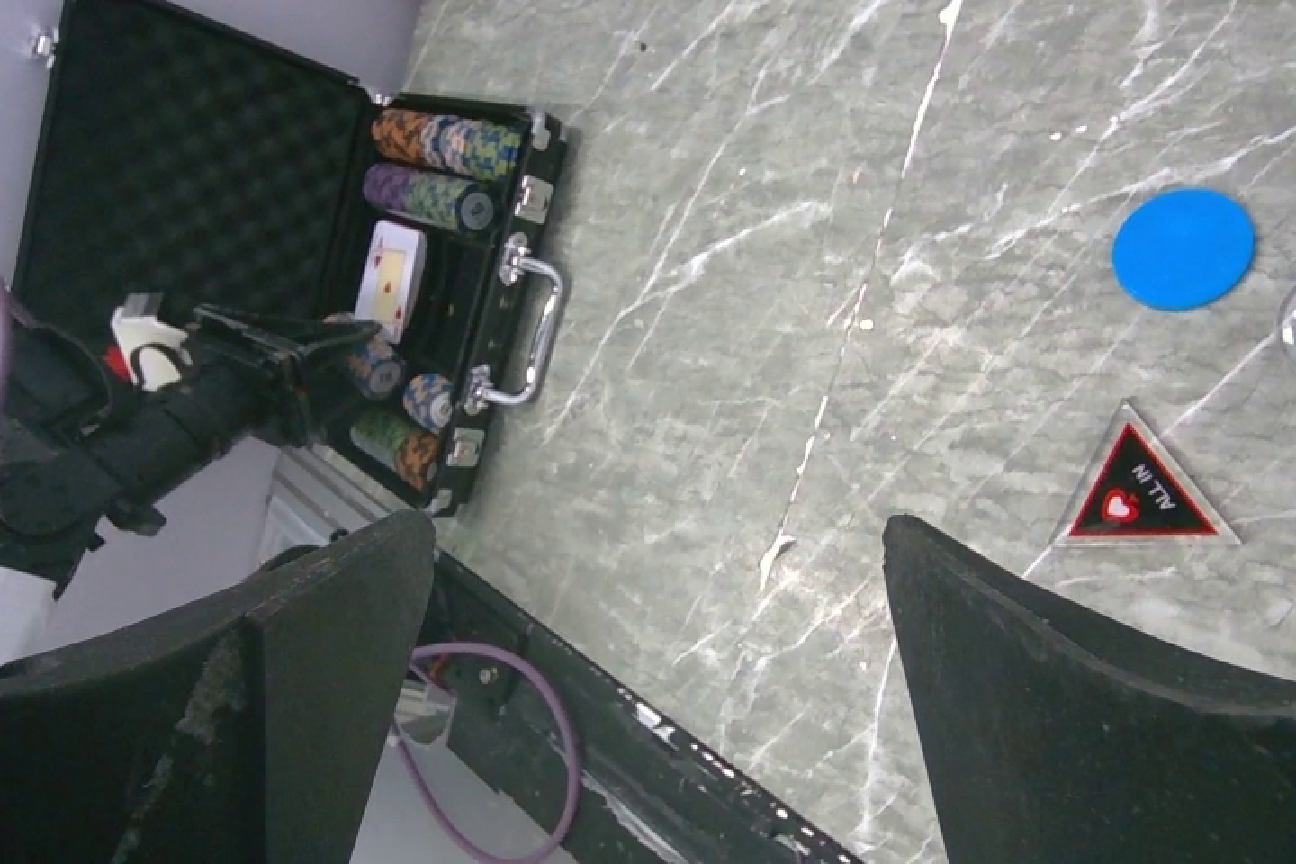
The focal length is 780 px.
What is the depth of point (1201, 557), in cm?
31.3
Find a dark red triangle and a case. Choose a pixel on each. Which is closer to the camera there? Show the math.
Dark red triangle: pixel (1138, 504), depth ≈ 32.6 cm
Case: pixel (206, 157), depth ≈ 60.0 cm
Comparison: 32.6 < 60.0
Closer to the camera: dark red triangle
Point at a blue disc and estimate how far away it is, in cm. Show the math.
Pixel: (1181, 252)
Edges: (1183, 189), (1183, 308)
Span in the image = 308 - 189 = 119 px
True span ≈ 5.0 cm
Distance from the camera = focal length × true span / span in the image = 780 × 5.0 / 119 = 32.8 cm
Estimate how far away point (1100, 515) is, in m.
0.334
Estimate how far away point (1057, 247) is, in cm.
35.4
